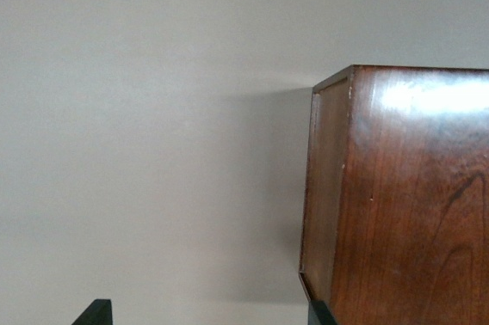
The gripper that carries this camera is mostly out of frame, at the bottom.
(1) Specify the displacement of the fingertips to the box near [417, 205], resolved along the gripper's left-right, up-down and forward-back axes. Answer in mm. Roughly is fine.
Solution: Right 231 mm, up 26 mm, forward 231 mm
